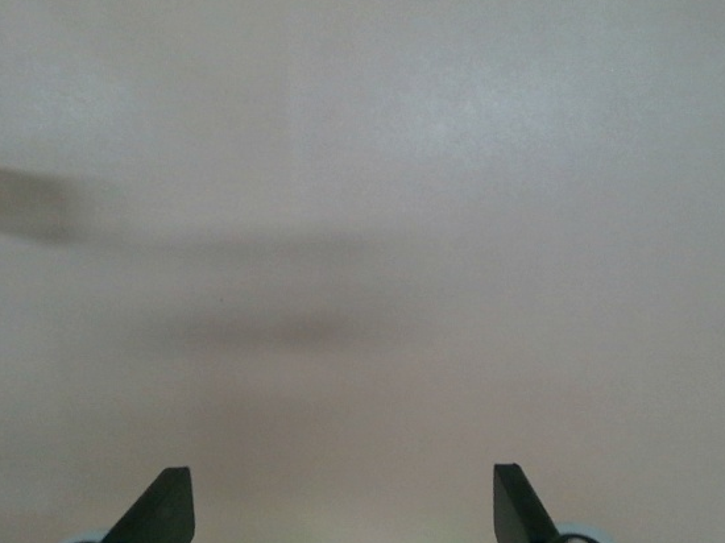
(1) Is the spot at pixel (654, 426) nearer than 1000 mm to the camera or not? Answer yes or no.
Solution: yes
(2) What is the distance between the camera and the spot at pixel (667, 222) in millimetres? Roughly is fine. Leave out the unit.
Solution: 574
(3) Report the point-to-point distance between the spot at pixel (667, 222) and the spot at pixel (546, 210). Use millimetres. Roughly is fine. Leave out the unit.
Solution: 140
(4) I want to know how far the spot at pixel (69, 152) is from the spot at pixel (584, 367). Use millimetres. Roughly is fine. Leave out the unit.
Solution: 667
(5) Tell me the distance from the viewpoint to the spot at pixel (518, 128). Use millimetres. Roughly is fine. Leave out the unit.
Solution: 566
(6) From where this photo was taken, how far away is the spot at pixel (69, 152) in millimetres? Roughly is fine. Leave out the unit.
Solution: 604
